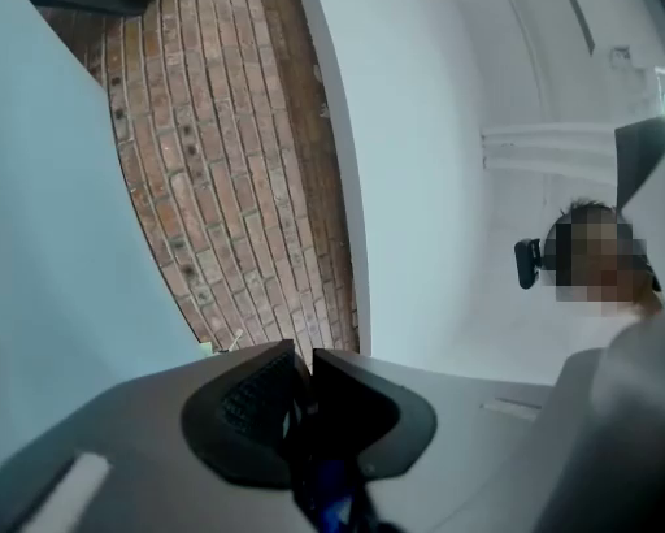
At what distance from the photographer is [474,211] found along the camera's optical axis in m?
1.307

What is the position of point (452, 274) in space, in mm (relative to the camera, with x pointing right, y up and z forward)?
(851, -69, 1321)

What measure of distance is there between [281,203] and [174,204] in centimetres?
33.6

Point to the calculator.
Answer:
[322, 492]

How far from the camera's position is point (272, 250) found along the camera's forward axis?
661 millimetres

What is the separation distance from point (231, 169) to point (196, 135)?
14.5 cm

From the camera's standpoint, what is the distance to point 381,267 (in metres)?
0.803

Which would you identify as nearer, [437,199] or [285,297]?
[285,297]

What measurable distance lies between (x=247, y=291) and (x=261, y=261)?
0.396ft

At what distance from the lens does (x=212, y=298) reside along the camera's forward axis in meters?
0.584

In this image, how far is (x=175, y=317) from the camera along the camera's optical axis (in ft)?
1.578

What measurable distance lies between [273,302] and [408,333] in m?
0.861

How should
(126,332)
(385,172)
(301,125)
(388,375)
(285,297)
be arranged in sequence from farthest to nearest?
1. (285,297)
2. (385,172)
3. (301,125)
4. (126,332)
5. (388,375)

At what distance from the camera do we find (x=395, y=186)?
71.1 cm

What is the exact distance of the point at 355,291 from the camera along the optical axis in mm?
973

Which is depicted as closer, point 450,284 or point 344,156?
point 344,156

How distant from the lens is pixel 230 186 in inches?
20.06

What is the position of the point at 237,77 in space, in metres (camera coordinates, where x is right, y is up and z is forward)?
(-0.270, 0.576, 0.395)
